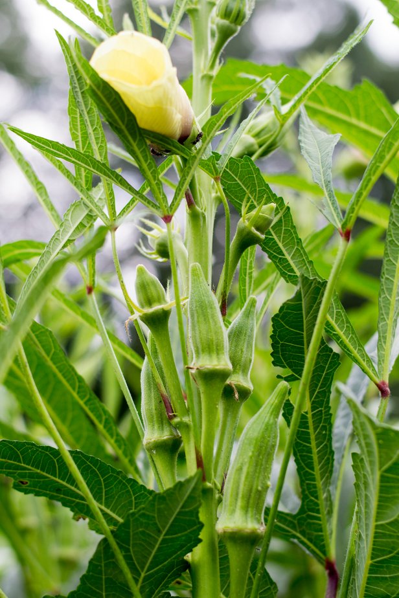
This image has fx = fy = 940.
I'm curious how wide the ridged okra pod at pixel [236, 383] is. Answer in centimetres. It measures about 1.7 cm.
Set the gripper width for the green okra pod at pixel [208, 358]: how wide is it? Answer in centimetres. Around 2.1 cm, I'd say.
The yellow okra flower at pixel [146, 83] is how far from the camera? Answer in centimetres. About 51.6 cm from the camera.
What's the camera's distance to the ridged okra pod at pixel [236, 383]? Answer in centimetres. Maybe 58.2 cm.
Which is bigger in real life, the green leaf at pixel [310, 422] or the green stem at pixel [184, 356]? It's the green leaf.
Please, the length of the green okra pod at pixel [208, 358]? Answer in centimetres. Roughly 12.8 cm.
